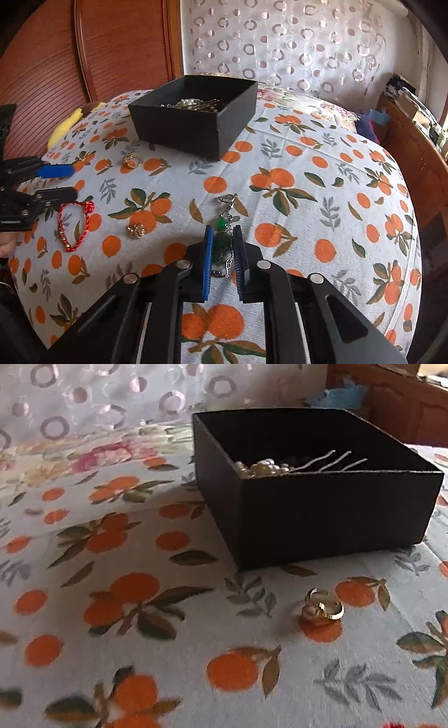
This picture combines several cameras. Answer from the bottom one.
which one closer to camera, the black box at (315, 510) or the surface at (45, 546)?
The black box at (315, 510)

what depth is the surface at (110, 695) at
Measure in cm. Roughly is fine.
14 centimetres

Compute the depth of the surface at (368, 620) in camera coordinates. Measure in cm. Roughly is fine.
17 centimetres

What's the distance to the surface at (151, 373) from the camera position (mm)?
1885 millimetres

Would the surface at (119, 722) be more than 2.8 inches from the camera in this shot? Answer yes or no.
Yes

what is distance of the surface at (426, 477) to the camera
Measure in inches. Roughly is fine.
8 inches

